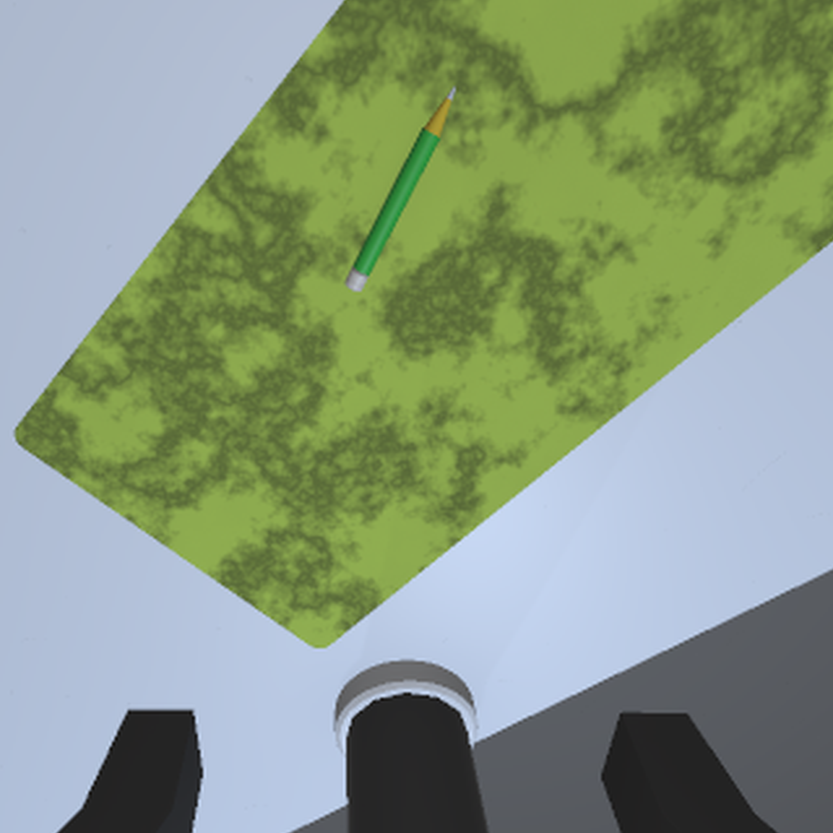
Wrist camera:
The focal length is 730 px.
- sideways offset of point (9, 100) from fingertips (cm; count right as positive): -14.3
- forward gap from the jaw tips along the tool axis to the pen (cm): 24.9
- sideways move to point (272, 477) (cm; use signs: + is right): -4.3
